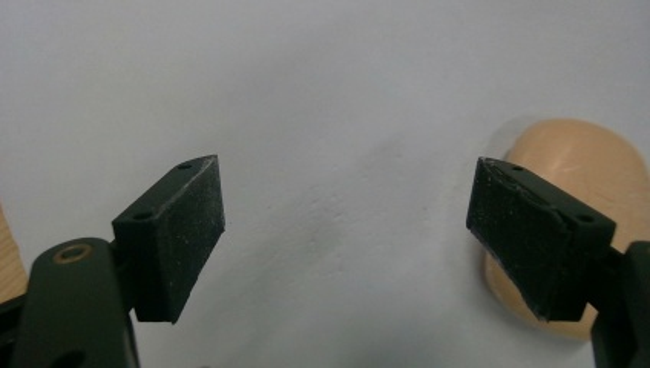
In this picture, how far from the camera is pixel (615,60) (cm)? 18.1 cm.
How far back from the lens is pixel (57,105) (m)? 0.170 m.
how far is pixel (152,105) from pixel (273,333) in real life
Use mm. 127 mm.
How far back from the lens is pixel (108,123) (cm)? 16.7 cm.
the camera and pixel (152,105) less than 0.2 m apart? Yes.
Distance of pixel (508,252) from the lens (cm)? 8.6 cm.
